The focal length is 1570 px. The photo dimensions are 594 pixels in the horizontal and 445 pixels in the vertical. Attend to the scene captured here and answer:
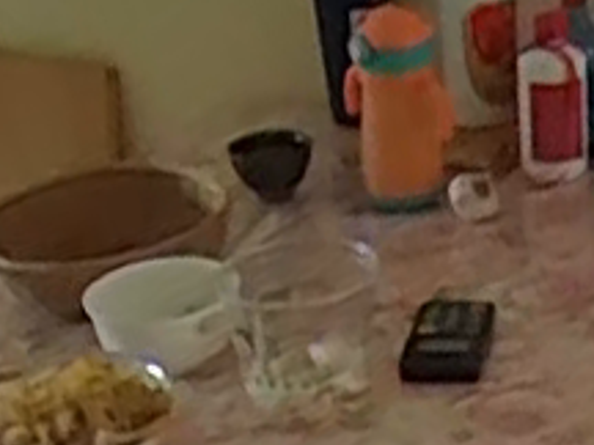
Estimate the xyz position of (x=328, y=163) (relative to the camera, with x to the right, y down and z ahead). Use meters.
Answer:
(0.034, -0.062, 1.676)

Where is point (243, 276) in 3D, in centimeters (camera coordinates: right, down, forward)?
(-4.2, 4.2, 123.7)

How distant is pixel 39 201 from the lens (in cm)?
143.5

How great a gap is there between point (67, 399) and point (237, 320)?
14.0 centimetres

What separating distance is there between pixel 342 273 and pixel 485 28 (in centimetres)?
52.5

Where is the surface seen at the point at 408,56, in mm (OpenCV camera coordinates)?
(114, -169, 1606)

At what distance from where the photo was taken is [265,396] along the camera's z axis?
45.31 inches

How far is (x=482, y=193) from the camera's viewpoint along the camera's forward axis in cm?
155.8

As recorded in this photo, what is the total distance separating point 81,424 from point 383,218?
494 millimetres

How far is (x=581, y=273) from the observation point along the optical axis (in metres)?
1.386

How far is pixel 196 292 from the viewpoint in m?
1.272

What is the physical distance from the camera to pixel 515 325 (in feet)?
4.209

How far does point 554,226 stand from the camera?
150.1cm

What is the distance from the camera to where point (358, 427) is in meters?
1.146

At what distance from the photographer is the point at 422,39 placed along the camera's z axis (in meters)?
1.573

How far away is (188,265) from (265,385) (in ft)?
0.609
